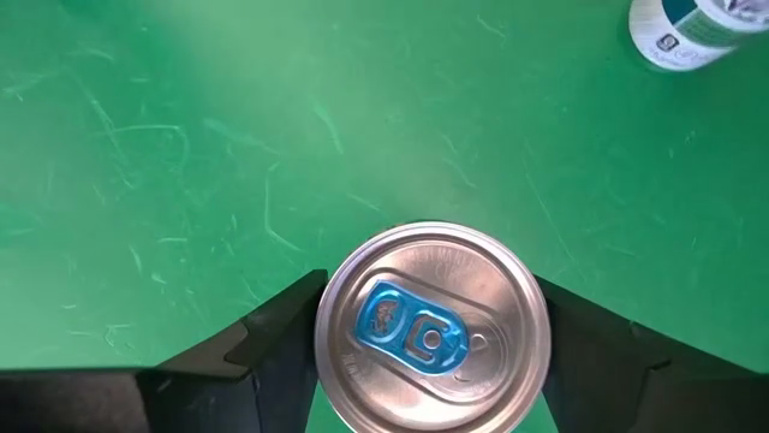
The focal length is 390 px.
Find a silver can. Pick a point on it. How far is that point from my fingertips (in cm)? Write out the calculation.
Where the fingertips would meet: pixel (424, 289), depth ≈ 11.0 cm
Silver can: pixel (434, 325), depth ≈ 8.9 cm
Forward = object depth - fingertip depth = 8.9 - 11.0 = -2.1 cm
Right of the fingertips ≈ 0.1 cm
Down from the fingertips ≈ 0.5 cm
Total distance = sqrt(forward^2 + right^2 + down^2) = sqrt((-2.1)^2 + 0.1^2 + 0.5^2) = 2.2 cm
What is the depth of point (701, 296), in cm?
21.9
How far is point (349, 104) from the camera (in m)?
0.229
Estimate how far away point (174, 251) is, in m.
0.228
